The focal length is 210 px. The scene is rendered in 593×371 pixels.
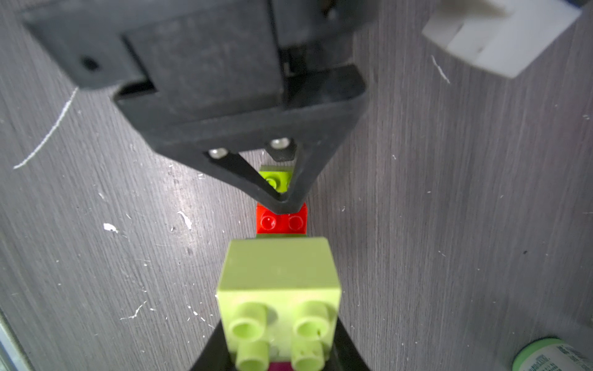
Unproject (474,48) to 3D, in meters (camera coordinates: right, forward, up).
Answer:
(0.065, 0.071, 0.044)

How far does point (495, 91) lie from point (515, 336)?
236 mm

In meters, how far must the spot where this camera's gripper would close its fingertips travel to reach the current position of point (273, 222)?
0.043

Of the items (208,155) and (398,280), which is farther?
(398,280)

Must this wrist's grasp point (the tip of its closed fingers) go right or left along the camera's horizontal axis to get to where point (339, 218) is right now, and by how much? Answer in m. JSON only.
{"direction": "right", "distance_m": 0.044}

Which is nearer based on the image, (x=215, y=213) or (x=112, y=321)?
(x=215, y=213)

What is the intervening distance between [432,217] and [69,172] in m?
0.287

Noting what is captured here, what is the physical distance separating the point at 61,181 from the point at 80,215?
0.027m

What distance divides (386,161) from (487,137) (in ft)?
0.258

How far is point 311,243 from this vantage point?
0.212ft

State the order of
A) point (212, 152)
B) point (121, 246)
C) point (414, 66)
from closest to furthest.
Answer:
1. point (212, 152)
2. point (414, 66)
3. point (121, 246)

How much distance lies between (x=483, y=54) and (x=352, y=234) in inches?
5.22

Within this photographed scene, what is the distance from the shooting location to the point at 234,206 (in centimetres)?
16.6

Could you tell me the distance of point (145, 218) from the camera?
166mm

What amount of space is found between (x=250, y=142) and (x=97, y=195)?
16.5cm

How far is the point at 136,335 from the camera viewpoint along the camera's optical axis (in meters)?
0.196

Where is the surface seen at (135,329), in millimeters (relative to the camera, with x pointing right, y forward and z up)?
(-140, 194, -124)

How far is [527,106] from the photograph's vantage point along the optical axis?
15.4cm

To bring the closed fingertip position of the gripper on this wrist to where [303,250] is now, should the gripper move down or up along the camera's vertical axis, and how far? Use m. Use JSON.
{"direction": "up", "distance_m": 0.033}

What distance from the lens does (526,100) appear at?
153mm

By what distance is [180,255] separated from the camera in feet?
0.576

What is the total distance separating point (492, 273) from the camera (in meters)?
0.193

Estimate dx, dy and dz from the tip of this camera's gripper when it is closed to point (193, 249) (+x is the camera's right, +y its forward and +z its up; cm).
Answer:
(-7.8, 7.9, 0.2)

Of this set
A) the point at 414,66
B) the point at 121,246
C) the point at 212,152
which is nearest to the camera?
the point at 212,152

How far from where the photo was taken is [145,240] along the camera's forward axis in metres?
0.171

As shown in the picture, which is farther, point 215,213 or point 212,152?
point 215,213

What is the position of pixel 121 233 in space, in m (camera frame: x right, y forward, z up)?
(-0.133, 0.168, -0.035)
